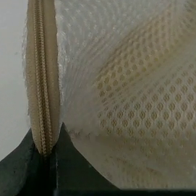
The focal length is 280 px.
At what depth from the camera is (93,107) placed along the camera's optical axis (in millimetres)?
161

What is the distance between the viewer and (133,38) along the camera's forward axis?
167 mm

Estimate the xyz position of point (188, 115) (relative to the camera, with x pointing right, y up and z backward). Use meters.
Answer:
(0.049, -0.009, -0.160)

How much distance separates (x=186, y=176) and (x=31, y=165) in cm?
10.7

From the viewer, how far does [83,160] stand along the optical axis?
9.5cm

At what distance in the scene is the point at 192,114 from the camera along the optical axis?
0.523 ft

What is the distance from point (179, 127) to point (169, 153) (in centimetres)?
1.6

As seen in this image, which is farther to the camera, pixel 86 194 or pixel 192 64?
pixel 192 64

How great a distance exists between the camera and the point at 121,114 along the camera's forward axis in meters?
0.162

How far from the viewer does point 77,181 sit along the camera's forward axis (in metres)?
0.078

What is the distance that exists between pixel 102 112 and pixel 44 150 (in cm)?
6.3

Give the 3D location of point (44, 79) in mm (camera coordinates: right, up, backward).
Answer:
(-21, 7, -108)

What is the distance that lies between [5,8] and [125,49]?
0.819ft

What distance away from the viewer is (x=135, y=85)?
0.538 ft

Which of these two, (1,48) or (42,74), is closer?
(42,74)

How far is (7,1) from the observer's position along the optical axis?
1.154 feet

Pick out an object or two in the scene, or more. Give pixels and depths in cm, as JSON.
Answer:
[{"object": "laundry bag", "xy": [174, 114], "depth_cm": 16.0}]

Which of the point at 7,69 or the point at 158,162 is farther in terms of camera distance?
the point at 7,69
